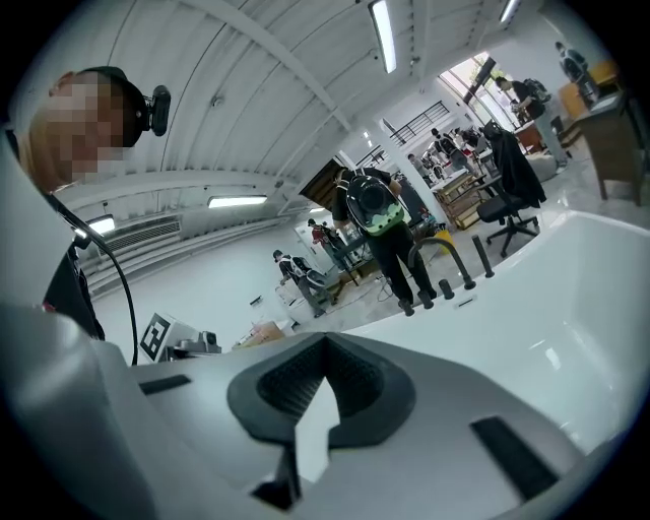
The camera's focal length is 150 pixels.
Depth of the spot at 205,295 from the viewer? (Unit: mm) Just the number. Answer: 2279
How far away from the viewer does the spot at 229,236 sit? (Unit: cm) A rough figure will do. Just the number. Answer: 279
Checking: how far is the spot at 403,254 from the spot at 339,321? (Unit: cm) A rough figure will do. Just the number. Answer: 152
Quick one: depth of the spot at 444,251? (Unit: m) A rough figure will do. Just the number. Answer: 1.80
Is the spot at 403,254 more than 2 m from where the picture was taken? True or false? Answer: false
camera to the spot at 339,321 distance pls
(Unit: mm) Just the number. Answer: 2268
